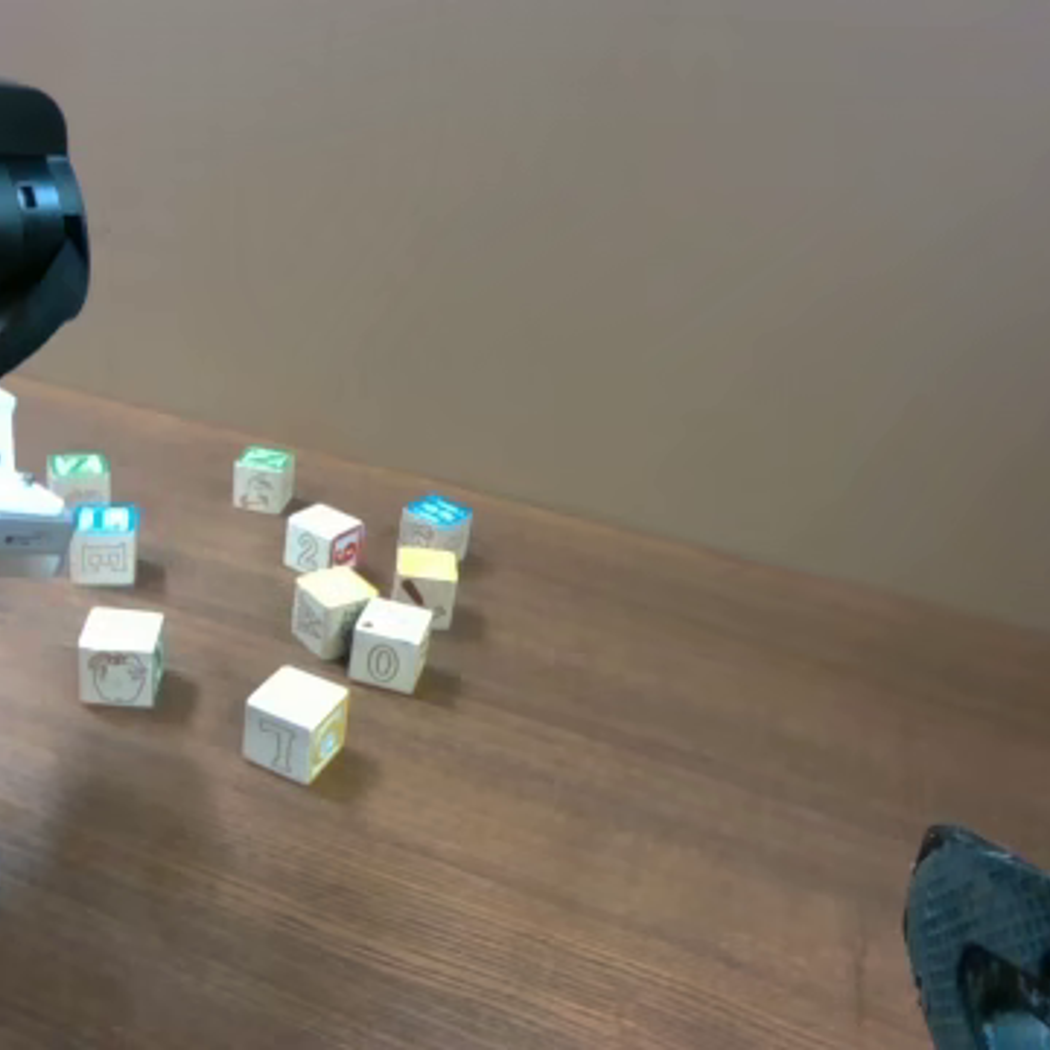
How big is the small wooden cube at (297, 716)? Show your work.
Actual span: about 3.9 cm
Opposite edges: (277, 771), (313, 675)
Span in the image = sqrt((313 - 277)^2 + (771 - 675)^2) = 103 px
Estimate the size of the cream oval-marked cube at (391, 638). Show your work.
Actual span: about 3.8 cm
Opposite edges: (380, 686), (400, 604)
Span in the image = sqrt((400 - 380)^2 + (686 - 604)^2) = 84 px
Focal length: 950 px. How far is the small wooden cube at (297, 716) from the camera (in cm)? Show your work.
Distance from the camera = focal length * actual span / span in the image = 950 * 3.9 / 103 = 36.0 cm
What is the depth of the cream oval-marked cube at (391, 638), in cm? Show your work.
Distance from the camera = focal length * actual span / span in the image = 950 * 3.8 / 84 = 43.0 cm
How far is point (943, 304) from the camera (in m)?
0.529
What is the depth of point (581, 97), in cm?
54.1
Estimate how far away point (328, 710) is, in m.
0.363
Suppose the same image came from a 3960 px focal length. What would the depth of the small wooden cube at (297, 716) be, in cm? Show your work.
Distance from the camera = focal length * actual span / span in the image = 3960 * 3.9 / 103 = 149.9 cm
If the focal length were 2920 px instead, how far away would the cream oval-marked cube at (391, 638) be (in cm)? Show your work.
Distance from the camera = focal length * actual span / span in the image = 2920 * 3.8 / 84 = 132.1 cm
